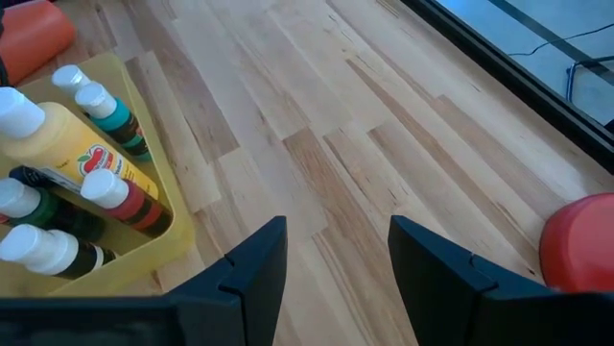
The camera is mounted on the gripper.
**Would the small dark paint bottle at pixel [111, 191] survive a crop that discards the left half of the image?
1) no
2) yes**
1

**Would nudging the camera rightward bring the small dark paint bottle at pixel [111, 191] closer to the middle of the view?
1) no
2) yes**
1

